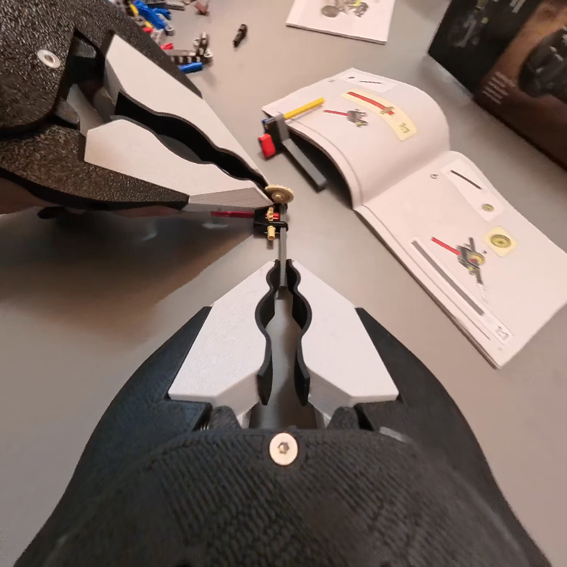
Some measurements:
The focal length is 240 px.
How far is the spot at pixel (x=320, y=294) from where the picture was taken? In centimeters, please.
It's roughly 10.2 cm from the lens.

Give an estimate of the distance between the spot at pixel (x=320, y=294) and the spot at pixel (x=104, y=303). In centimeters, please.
Roughly 14.0 cm in a straight line.

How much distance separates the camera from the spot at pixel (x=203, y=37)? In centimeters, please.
Depth: 20.7 cm.

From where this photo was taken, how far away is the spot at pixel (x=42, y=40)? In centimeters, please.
Somewhere near 8.4 cm.

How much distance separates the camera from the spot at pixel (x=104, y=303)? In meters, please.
Close to 0.152 m.

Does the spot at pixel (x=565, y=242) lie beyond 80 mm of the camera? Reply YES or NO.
YES.

